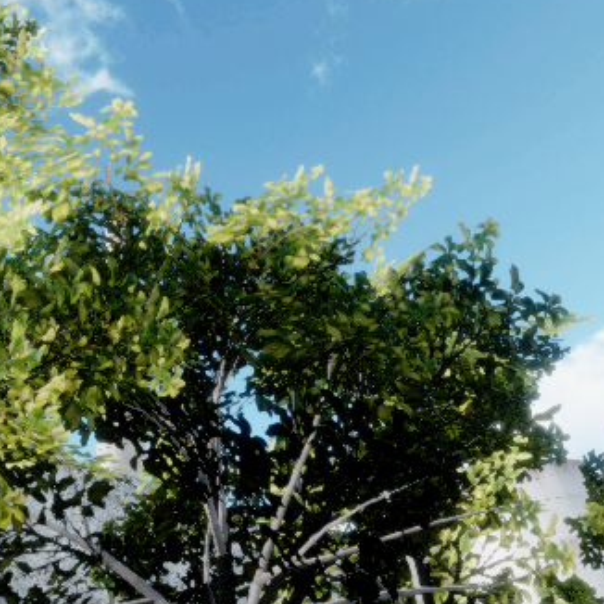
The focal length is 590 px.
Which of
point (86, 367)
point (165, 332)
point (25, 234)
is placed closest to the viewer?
point (25, 234)

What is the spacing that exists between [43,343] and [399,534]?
4.41 metres

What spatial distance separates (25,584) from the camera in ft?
36.9

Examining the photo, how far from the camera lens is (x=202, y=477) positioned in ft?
22.2

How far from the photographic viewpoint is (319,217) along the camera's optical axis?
5.82m

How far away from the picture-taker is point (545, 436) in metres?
7.23

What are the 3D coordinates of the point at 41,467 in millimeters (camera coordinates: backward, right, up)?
(-7971, -3530, -2195)

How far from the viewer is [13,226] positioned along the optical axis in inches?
247

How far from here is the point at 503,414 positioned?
466 inches

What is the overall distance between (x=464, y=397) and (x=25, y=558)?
362 inches

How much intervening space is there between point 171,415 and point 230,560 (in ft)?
5.44

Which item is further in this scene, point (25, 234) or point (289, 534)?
point (289, 534)

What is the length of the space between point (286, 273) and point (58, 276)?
11.2 ft

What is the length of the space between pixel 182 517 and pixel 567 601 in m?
25.3

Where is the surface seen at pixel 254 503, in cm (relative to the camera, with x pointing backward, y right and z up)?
(-967, -80, -300)

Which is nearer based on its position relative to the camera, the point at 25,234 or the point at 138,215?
the point at 25,234

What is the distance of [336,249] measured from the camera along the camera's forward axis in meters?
6.39

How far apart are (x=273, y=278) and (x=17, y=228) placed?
3.06 meters

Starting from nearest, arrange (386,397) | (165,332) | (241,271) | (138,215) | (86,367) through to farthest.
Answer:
(86,367), (165,332), (241,271), (386,397), (138,215)

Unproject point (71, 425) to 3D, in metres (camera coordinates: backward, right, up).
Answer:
(-4.27, -1.68, -0.87)

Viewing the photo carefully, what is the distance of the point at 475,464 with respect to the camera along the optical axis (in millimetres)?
12122

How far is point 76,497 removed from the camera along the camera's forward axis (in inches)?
267

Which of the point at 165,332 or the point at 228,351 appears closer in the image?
the point at 165,332
